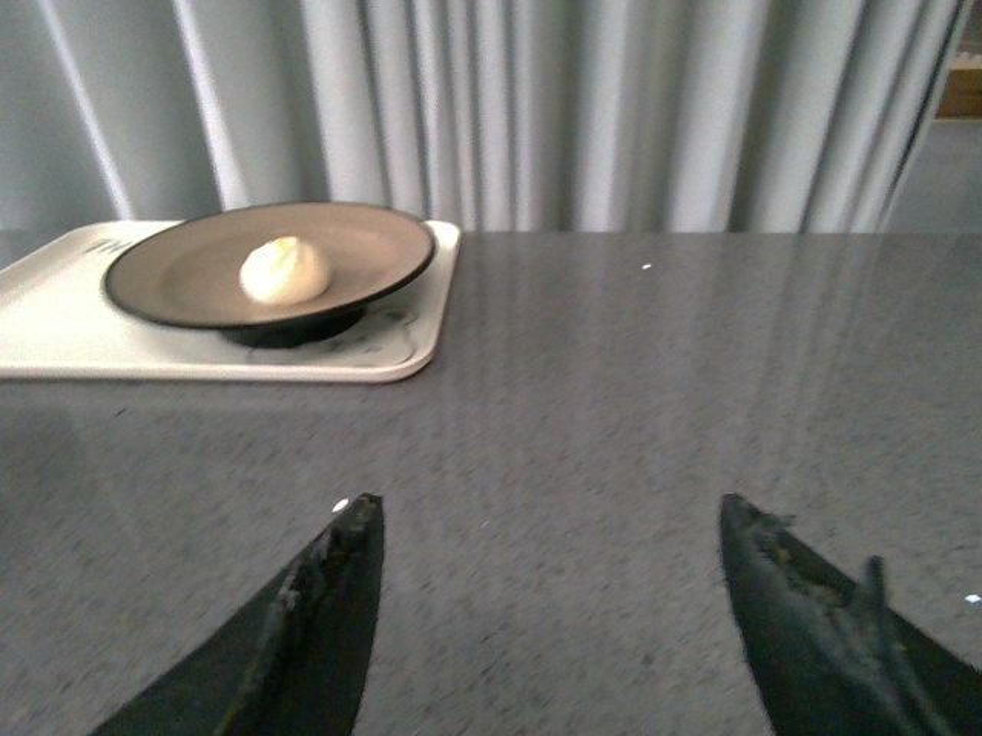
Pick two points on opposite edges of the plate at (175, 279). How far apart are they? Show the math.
Actual size ≈ 22.2 cm
Edges: (107, 276), (431, 256)
Size in the image = sqrt((431 - 107)^2 + (276 - 256)^2) = 325 px
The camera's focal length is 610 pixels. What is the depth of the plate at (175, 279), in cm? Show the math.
Distance from the camera = focal length * actual size / size in the image = 610 * 22.2 / 325 = 41.7 cm
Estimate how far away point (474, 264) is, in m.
0.560
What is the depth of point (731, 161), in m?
0.587
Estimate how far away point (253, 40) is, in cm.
55.2
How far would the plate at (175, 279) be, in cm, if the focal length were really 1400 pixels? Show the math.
Distance from the camera = focal length * actual size / size in the image = 1400 * 22.2 / 325 = 95.6 cm
